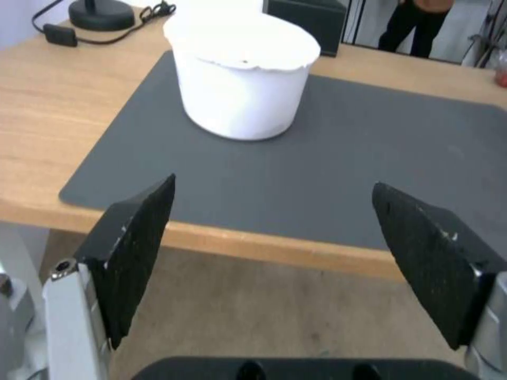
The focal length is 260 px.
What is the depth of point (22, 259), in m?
0.382
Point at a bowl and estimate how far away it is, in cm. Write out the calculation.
Location: (242, 79)
Opposite edges: (170, 45), (301, 97)
Apparent size = √((301 − 170)² + (97 − 45)²) = 141 px
Real size ≈ 18.4 cm
Depth = focal length × real size ÷ apparent size = 260 × 18.4 ÷ 141 = 33.9 cm
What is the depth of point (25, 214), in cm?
26.5
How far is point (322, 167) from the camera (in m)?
0.355
